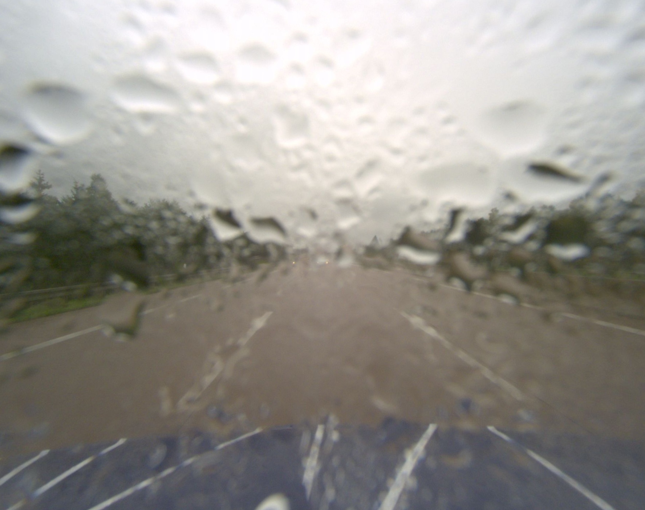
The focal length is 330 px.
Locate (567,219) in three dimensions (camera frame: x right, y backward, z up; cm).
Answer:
(5548, -7520, 802)

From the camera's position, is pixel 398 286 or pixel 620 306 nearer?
pixel 620 306

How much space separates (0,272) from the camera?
26.2 m

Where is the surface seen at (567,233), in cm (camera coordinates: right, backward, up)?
(5478, -7416, 461)

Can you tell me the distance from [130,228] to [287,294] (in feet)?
119

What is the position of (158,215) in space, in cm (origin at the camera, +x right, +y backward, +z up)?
(-2334, -4703, 557)

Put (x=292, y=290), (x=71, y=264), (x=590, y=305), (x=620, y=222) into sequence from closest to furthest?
(x=590, y=305) < (x=292, y=290) < (x=71, y=264) < (x=620, y=222)

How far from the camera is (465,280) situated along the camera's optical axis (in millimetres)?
15735

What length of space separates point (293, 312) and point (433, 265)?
13916 mm

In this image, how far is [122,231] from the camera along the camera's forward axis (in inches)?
1679

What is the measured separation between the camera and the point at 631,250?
57.3 m

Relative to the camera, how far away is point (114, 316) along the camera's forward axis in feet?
33.4

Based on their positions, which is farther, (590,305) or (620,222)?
(620,222)

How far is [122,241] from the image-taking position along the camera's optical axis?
139ft

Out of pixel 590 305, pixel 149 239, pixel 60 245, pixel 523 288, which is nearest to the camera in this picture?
pixel 590 305

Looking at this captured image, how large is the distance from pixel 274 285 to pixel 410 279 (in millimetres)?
8538

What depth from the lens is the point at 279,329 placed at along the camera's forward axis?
24.9 ft

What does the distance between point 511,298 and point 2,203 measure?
35.8 m

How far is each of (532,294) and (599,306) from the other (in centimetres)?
249

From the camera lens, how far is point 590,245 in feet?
219

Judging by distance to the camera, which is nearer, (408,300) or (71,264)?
(408,300)

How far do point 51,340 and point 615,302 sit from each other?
505 inches

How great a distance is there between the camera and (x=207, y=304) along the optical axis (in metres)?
12.3
